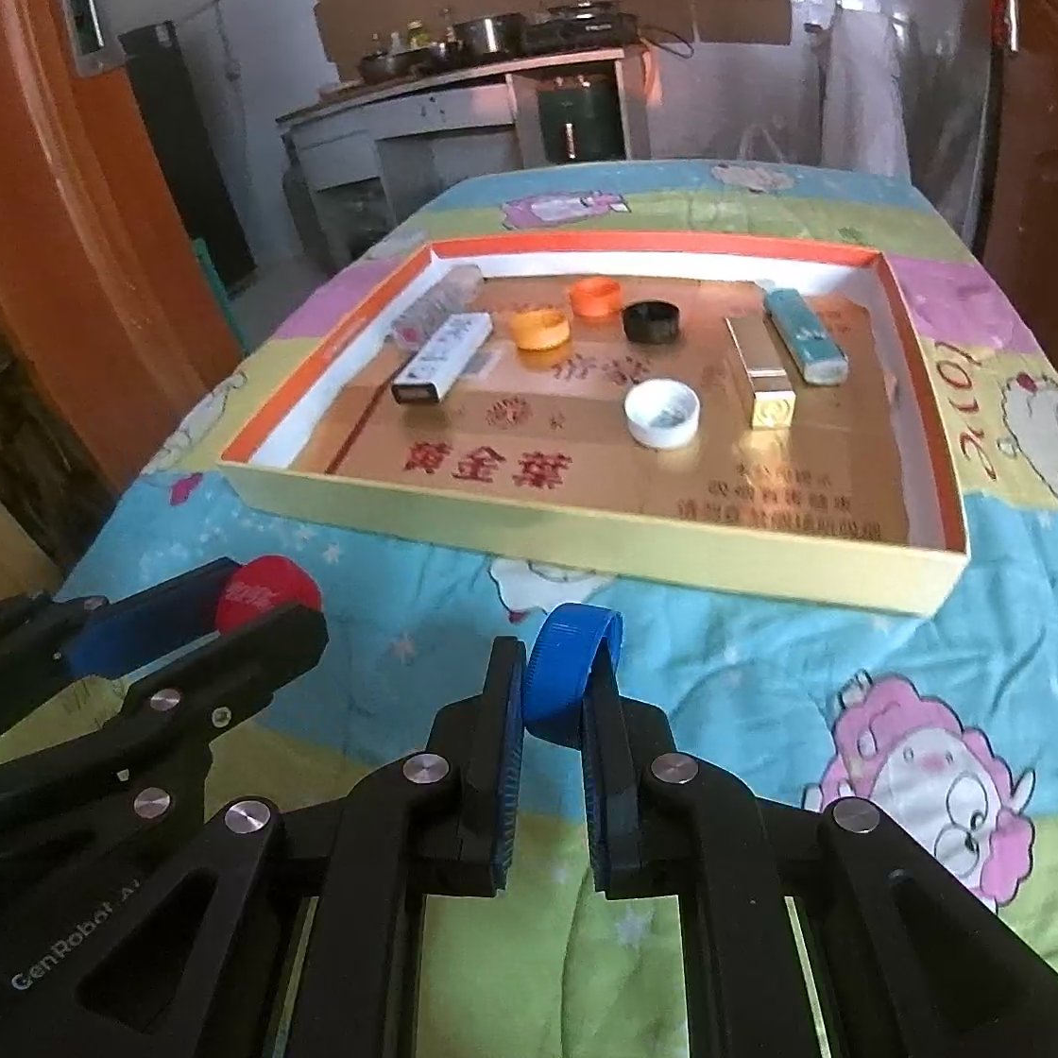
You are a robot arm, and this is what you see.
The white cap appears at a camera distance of 24 cm.
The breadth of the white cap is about 3 cm.
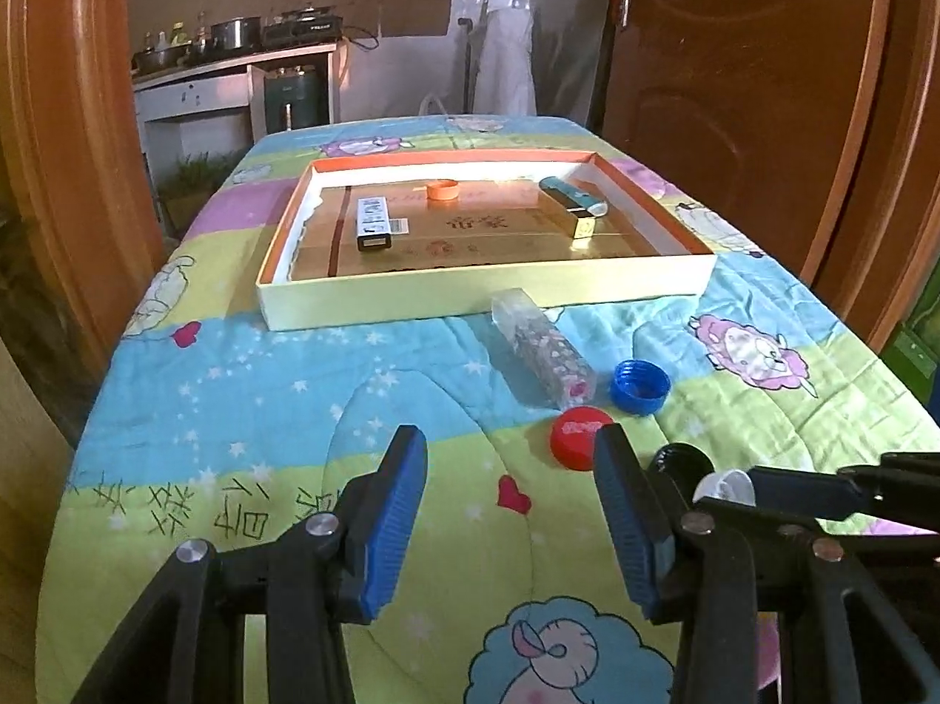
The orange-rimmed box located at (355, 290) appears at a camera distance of 24 cm.
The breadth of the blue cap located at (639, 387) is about 3 cm.
